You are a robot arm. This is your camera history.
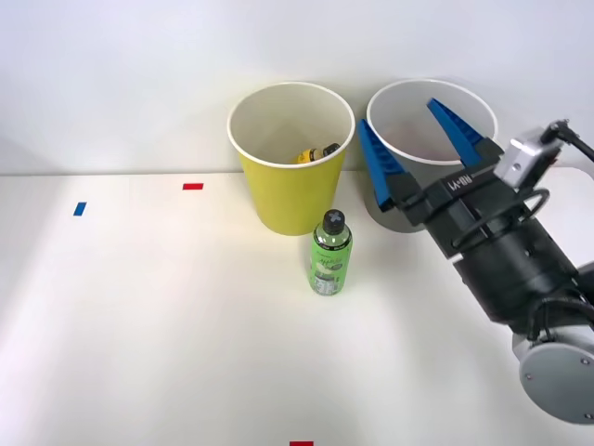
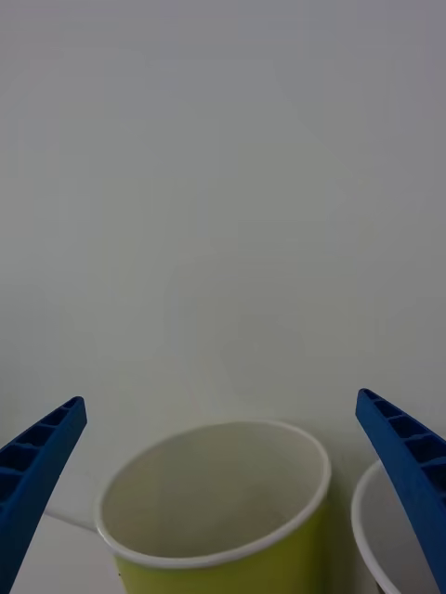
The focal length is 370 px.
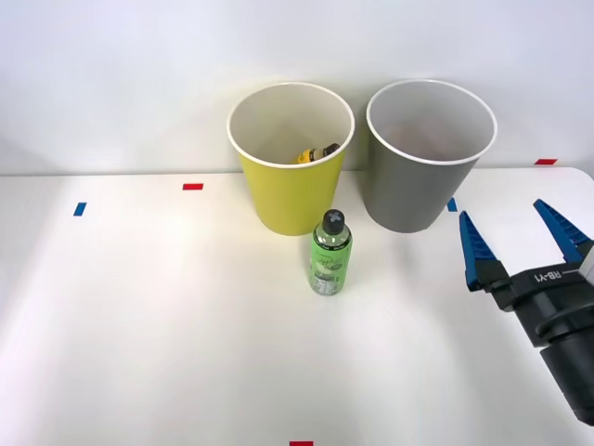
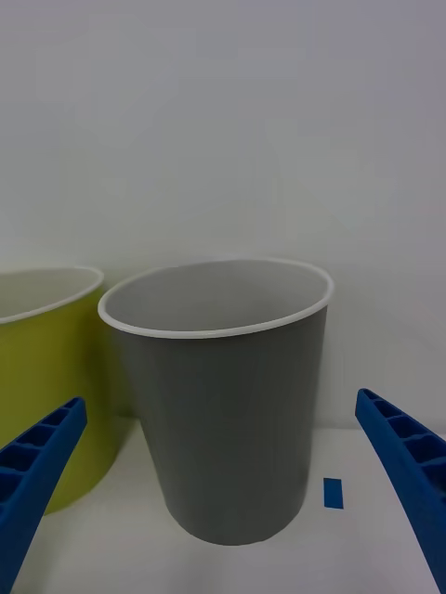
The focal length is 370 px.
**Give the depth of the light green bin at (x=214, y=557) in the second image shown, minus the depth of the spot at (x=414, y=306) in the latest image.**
-17.6 centimetres.

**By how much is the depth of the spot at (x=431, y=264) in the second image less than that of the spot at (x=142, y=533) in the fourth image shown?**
5.3 centimetres.

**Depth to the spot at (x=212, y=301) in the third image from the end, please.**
About 41.1 centimetres.

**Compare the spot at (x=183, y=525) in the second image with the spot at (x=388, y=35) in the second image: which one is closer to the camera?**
The spot at (x=388, y=35) in the second image.

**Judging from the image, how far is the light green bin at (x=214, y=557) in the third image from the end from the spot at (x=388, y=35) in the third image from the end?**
About 40.4 centimetres.

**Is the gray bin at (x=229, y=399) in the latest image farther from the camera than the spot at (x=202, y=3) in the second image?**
Nope.

